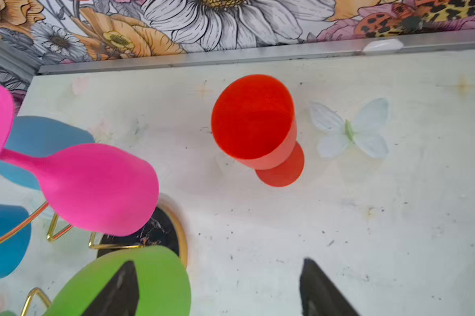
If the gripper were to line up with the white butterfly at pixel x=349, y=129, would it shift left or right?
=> Right.
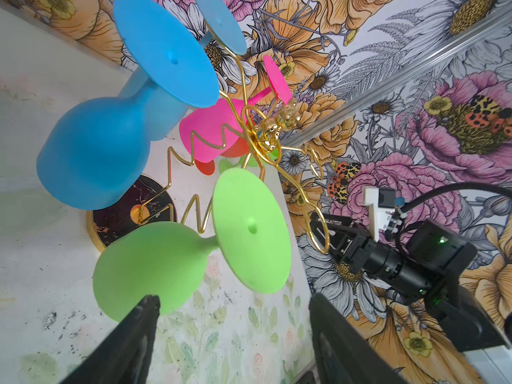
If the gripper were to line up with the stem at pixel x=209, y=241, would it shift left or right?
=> Left.
